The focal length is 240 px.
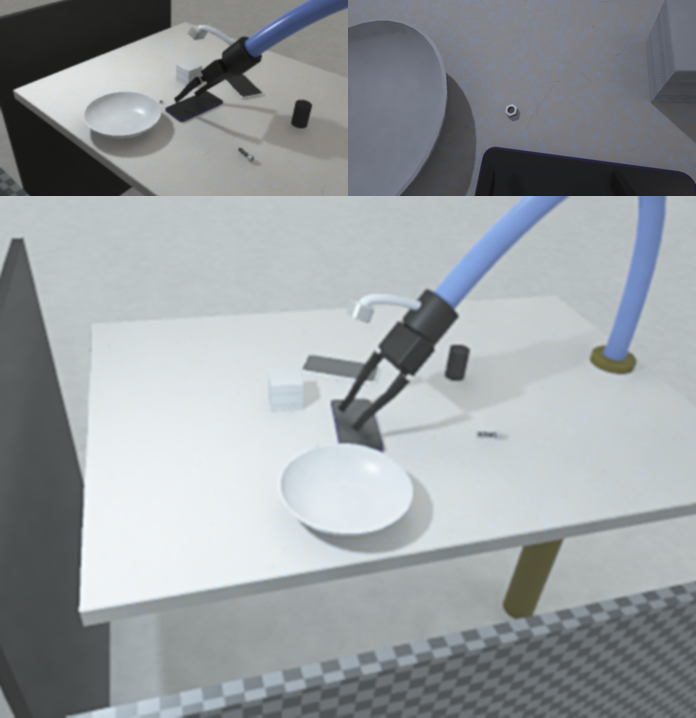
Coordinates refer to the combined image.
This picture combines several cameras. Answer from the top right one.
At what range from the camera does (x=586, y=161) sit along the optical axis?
0.173m

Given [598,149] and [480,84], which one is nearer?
[598,149]

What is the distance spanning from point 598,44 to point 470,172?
0.156 metres

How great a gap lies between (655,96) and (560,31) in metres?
0.101

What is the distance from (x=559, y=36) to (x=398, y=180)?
186 millimetres

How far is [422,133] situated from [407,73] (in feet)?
0.225

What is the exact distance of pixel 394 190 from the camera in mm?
185

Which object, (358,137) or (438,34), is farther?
(438,34)

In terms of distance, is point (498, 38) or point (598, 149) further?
point (498, 38)

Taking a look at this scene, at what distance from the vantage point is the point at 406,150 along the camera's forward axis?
214mm

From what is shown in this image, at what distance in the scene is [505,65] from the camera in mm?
227

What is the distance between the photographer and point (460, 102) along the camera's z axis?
8.81 inches

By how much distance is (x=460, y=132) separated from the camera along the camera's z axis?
21.3cm

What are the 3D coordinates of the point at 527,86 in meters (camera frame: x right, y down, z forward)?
(0.005, -0.010, 0.214)

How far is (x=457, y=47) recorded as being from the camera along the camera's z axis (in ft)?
0.813

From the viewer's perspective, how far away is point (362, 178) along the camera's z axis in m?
0.213

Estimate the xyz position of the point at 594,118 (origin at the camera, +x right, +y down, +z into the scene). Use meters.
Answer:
(0.057, 0.016, 0.191)
